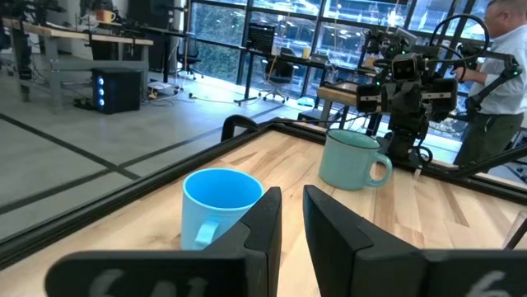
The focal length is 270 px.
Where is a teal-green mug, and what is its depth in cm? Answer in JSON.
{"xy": [350, 157], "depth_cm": 50.7}
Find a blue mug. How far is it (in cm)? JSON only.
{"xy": [222, 190], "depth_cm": 33.0}
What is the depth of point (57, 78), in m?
2.81
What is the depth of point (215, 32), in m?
4.68
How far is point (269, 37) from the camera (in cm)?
381.1
